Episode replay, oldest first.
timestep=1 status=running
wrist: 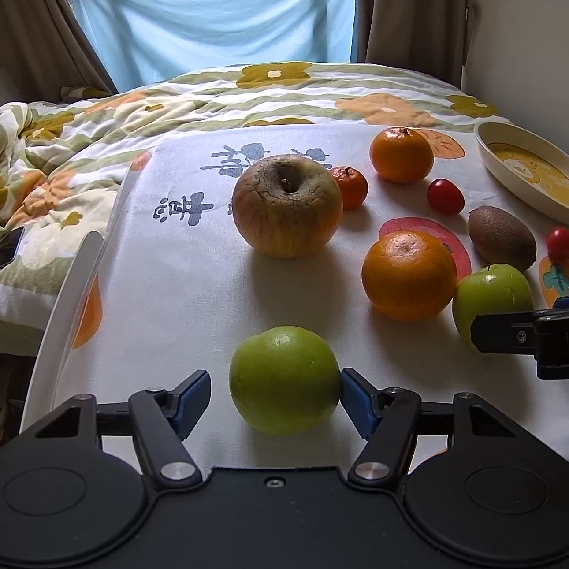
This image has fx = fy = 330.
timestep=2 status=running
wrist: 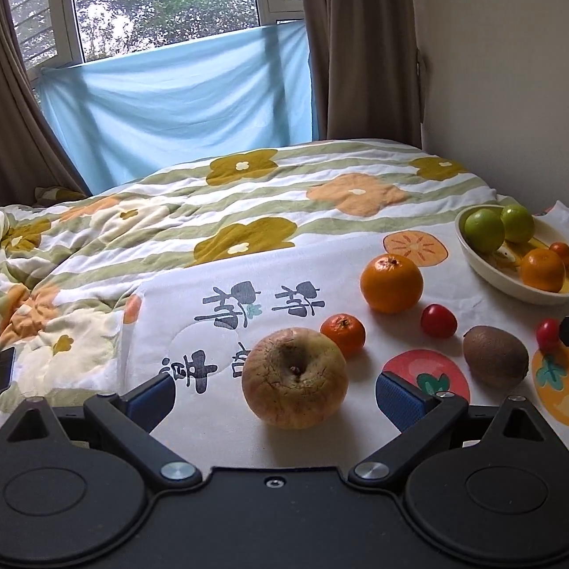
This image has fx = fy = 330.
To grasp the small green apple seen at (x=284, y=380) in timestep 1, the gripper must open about five centimetres.
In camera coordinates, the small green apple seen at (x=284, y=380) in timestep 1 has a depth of thirteen centimetres.
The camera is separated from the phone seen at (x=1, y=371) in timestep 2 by fifty-three centimetres.
